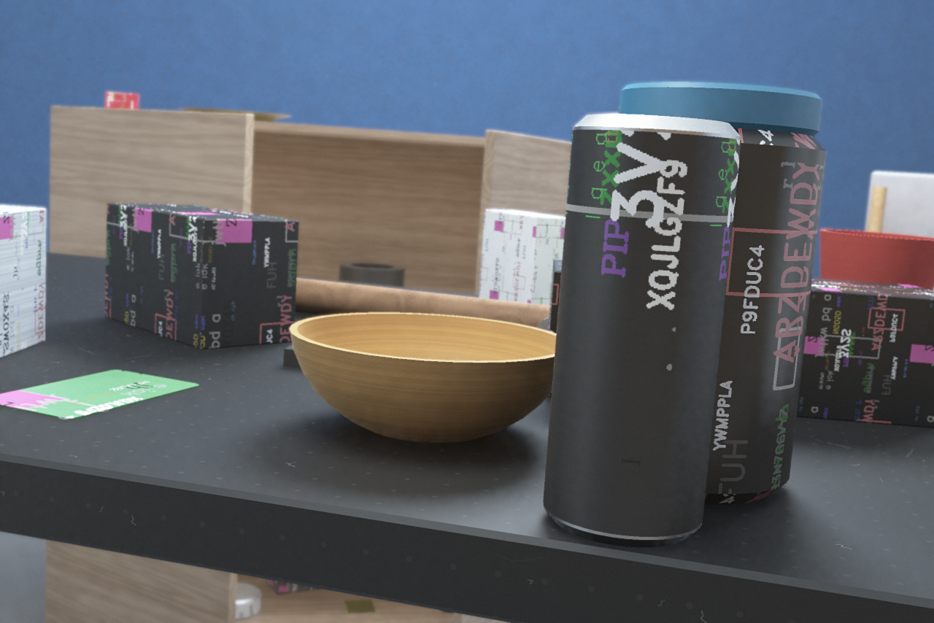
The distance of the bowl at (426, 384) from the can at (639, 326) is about 11.0 centimetres.
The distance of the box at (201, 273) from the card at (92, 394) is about 13.5 centimetres.
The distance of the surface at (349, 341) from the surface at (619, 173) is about 21.6 centimetres.
